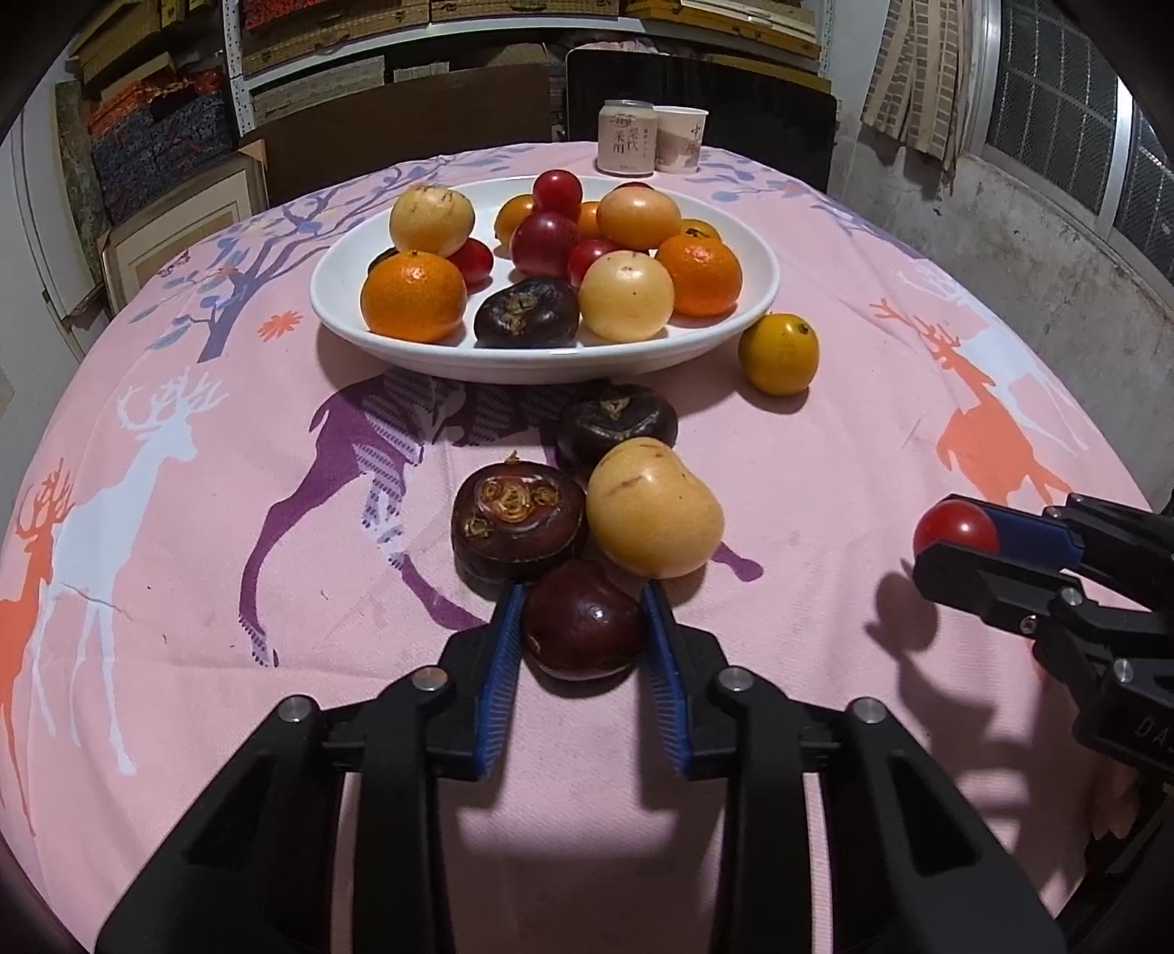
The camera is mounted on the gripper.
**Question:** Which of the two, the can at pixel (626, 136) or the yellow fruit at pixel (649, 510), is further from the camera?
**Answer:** the can

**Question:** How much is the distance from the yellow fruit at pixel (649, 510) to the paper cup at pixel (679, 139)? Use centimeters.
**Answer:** 49.8 cm

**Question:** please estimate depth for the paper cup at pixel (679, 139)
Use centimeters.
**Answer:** 39.4 cm

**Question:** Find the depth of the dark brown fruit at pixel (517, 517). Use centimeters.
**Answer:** 12.2 cm

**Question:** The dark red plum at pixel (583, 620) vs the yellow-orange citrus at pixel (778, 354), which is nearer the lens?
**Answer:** the dark red plum

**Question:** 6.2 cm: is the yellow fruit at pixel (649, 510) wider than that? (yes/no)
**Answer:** no

